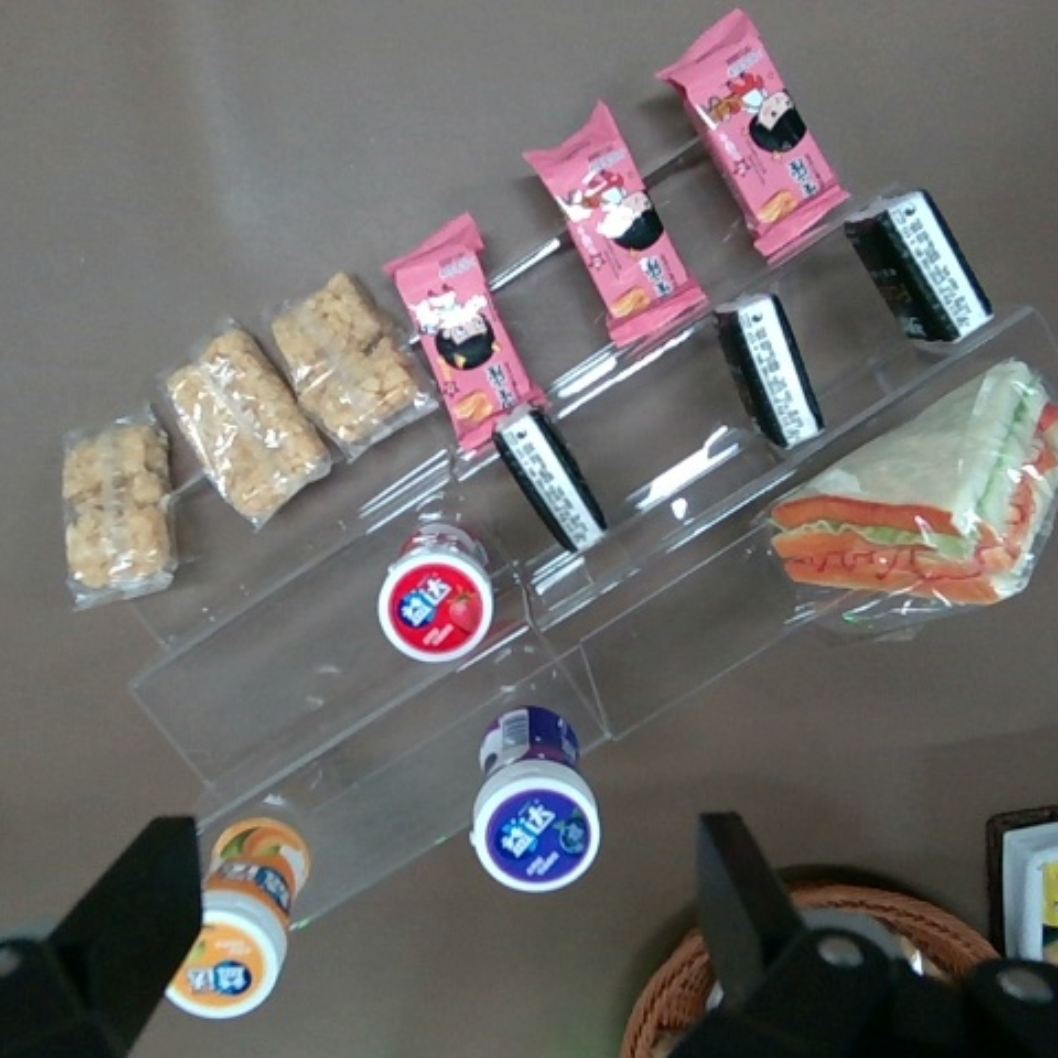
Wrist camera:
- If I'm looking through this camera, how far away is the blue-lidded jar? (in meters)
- ~0.362 m.
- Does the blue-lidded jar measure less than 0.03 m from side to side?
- No.
